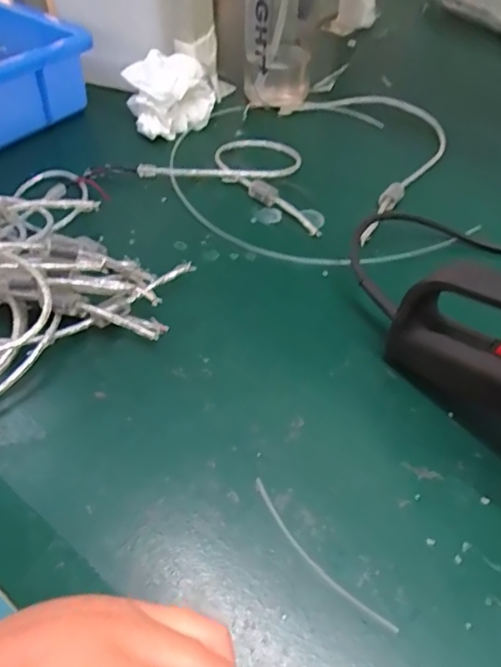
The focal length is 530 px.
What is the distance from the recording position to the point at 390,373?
37.7 centimetres

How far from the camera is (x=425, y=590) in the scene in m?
0.288

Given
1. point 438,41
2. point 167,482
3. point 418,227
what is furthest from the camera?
point 438,41

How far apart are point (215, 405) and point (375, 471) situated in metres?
0.111

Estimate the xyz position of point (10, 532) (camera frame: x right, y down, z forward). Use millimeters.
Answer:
(-134, 112, 299)

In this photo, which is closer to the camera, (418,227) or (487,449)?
(487,449)

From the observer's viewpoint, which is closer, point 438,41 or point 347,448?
point 347,448

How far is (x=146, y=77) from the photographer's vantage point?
53.8 cm

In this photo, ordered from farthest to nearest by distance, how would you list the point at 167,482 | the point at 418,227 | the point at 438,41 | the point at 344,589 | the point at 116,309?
the point at 438,41, the point at 418,227, the point at 116,309, the point at 167,482, the point at 344,589

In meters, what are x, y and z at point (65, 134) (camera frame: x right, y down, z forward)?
(-0.189, -0.204, 0.547)

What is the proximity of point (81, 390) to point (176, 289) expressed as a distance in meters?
0.111

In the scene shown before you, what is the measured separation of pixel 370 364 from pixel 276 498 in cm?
12.1

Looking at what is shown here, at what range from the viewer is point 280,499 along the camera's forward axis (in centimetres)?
31.9

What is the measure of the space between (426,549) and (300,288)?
8.40 inches

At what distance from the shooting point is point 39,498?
0.312 meters

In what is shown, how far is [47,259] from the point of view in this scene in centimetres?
36.7

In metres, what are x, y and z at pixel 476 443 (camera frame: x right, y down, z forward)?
(0.147, 0.072, 0.347)

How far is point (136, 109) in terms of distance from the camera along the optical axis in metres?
0.553

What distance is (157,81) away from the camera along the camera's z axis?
53.8 centimetres

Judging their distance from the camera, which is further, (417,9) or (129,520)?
(417,9)

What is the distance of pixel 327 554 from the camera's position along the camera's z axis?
299 millimetres

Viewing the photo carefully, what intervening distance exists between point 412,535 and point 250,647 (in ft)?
0.358

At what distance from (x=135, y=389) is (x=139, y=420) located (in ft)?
0.079
